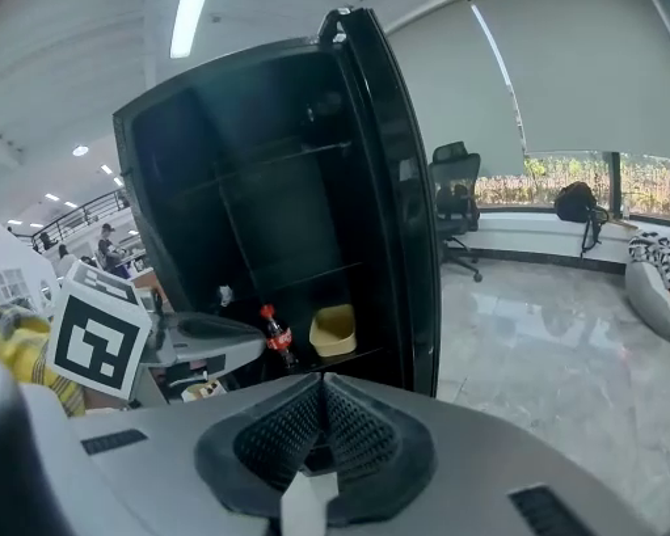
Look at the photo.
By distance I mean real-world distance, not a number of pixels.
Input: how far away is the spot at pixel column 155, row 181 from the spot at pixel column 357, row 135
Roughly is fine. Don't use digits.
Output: Twelve inches
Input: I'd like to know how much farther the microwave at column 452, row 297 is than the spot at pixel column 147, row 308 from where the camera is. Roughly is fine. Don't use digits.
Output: Microwave not visible
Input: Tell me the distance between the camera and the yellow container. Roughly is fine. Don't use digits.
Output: Twenty inches
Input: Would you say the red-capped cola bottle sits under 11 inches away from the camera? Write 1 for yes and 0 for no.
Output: 0
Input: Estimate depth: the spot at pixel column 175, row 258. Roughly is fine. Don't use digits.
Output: Ten inches
